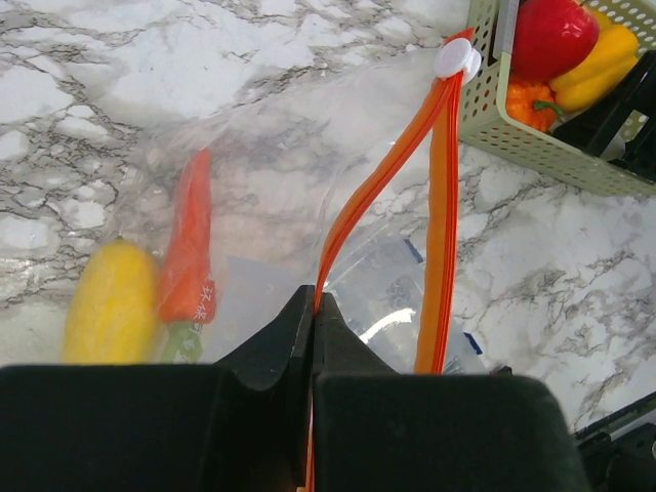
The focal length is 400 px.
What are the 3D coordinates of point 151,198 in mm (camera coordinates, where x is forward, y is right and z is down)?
(331, -149, -44)

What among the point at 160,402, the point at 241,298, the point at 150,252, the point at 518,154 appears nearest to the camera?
the point at 160,402

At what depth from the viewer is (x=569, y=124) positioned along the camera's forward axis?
44.2cm

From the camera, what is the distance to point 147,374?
0.107 feet

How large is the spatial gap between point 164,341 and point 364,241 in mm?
199

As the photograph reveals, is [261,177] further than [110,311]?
Yes

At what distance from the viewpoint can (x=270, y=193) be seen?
1.214ft

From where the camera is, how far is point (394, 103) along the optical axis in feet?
1.39

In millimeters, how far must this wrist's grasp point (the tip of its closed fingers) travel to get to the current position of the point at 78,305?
207

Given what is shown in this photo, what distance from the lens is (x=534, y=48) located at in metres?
0.37

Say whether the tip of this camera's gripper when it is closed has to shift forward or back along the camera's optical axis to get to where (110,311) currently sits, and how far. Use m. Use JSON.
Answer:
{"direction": "forward", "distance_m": 0.116}

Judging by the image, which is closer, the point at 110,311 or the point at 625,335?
the point at 110,311

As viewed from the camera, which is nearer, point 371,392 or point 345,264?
point 371,392

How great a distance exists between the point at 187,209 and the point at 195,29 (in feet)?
0.54

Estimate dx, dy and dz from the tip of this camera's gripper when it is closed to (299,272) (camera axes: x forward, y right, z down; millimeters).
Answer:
(230, -23, 1)

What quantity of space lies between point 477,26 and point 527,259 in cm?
27.6

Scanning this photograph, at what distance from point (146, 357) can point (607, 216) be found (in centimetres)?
59.1

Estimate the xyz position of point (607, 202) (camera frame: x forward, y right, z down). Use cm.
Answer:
(55.0, 38.3, -6.7)

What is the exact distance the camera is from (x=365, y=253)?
0.38 metres

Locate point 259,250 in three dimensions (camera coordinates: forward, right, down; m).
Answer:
(0.365, -0.064, 0.000)

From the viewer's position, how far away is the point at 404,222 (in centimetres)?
42.4

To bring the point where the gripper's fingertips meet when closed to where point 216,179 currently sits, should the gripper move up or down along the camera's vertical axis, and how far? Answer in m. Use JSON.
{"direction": "up", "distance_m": 0.081}

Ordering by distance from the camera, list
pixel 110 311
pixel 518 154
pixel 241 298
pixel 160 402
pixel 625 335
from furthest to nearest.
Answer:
pixel 625 335, pixel 518 154, pixel 241 298, pixel 110 311, pixel 160 402

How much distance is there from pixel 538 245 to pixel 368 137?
262mm

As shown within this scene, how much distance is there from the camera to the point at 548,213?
50.6 centimetres

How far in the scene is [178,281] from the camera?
0.28 metres

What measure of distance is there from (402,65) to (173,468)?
1.510 ft
